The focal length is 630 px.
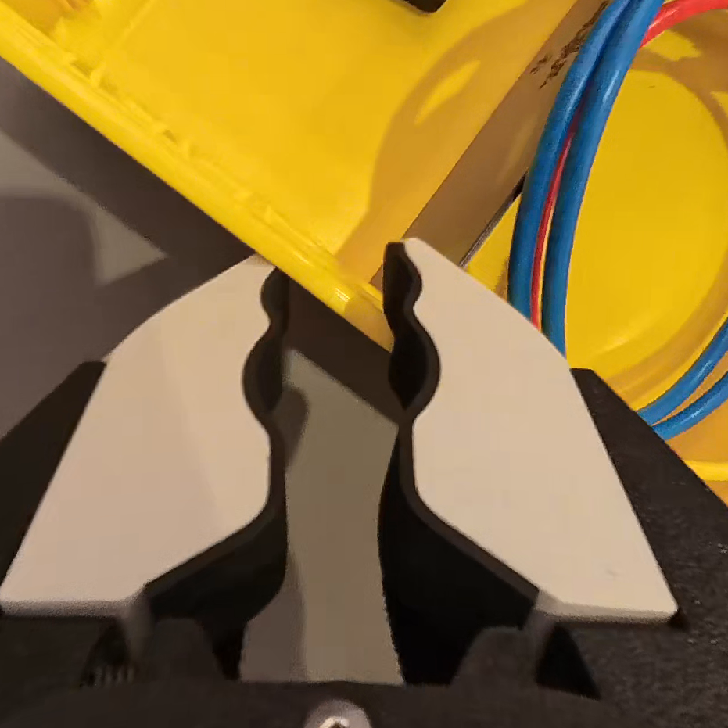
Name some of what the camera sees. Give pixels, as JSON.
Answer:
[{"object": "blue ethernet cords", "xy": [578, 132]}]

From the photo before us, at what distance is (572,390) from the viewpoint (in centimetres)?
9.2

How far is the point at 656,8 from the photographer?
0.420 ft

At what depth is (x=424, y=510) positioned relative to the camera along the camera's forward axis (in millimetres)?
74

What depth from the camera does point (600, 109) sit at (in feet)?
0.435

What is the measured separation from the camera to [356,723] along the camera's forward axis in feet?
0.179

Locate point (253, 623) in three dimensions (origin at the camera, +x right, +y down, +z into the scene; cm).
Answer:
(-4.1, 9.3, 24.2)

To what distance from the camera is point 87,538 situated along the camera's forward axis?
0.230 feet

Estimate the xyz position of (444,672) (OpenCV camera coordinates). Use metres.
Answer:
(0.030, 0.113, 0.251)

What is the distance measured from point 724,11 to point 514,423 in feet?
0.703

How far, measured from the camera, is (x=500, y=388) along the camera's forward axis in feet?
0.302

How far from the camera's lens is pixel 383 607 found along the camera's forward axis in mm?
252
